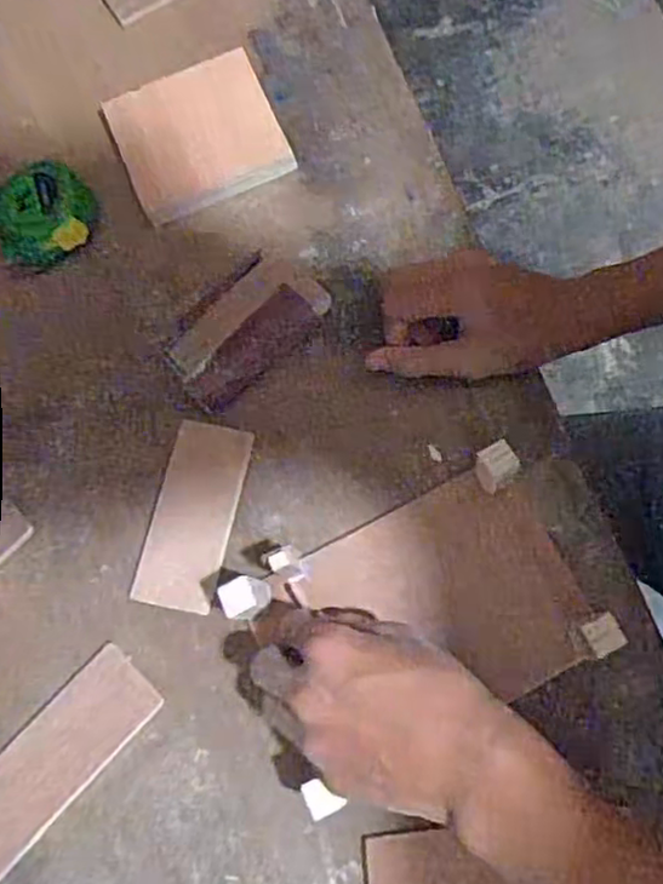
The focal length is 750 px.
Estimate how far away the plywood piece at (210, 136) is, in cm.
57.0
